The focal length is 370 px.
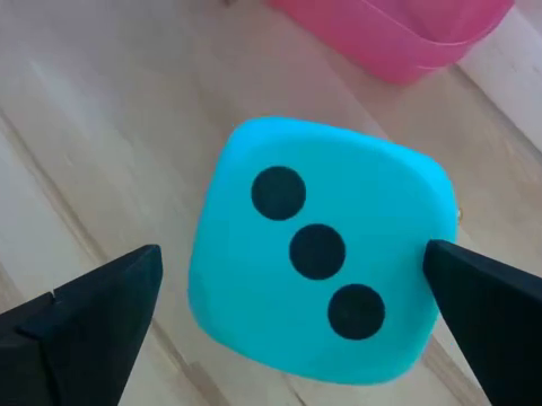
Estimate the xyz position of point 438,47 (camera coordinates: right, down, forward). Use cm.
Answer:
(5.6, -5.2, 12.3)

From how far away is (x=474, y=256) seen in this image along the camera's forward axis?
93 millimetres

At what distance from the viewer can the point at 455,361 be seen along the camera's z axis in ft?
0.606

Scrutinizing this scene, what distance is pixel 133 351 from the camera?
89mm

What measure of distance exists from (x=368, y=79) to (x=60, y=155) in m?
0.179

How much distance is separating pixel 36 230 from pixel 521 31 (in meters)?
0.284

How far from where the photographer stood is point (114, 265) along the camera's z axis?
0.088 metres

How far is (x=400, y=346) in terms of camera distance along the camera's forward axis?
11.3cm

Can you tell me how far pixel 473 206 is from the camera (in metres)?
0.184

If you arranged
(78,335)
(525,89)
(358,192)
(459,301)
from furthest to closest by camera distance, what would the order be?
(525,89), (358,192), (459,301), (78,335)

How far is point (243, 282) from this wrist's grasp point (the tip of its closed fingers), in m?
0.021

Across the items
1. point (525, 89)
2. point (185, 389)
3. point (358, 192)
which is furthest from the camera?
point (185, 389)

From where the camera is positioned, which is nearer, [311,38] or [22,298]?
[311,38]

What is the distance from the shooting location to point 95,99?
210mm

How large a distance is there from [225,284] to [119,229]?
0.380 ft

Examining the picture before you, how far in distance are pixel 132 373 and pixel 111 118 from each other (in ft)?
0.478

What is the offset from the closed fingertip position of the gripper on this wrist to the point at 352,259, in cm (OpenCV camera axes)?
(1.6, 0.0, 0.5)

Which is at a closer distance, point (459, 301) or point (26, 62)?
point (459, 301)

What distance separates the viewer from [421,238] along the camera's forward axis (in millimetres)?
113

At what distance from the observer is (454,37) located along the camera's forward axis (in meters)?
0.180

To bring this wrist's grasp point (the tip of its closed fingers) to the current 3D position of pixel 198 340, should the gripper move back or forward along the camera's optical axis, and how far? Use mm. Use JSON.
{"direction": "forward", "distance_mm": 92}

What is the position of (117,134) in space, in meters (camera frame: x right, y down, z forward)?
(-0.088, -0.039, 0.208)

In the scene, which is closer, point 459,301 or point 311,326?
point 459,301

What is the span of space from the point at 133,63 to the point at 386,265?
17.8 centimetres

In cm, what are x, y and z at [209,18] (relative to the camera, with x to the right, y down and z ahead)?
(-3.4, -10.3, 20.2)

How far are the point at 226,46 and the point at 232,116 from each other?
0.039 m

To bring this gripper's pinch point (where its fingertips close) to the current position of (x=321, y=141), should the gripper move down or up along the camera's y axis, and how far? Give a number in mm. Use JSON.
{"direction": "up", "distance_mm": 37}
